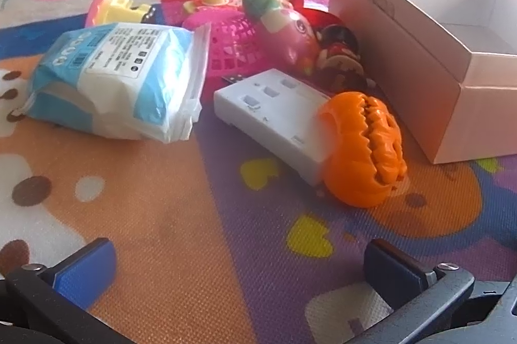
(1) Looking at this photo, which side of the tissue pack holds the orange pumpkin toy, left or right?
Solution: right
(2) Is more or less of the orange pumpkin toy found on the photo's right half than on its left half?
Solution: more
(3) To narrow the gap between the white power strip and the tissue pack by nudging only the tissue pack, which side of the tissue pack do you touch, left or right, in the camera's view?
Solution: left
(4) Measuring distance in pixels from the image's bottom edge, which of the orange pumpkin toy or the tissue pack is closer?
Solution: the orange pumpkin toy
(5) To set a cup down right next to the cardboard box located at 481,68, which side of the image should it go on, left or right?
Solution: right
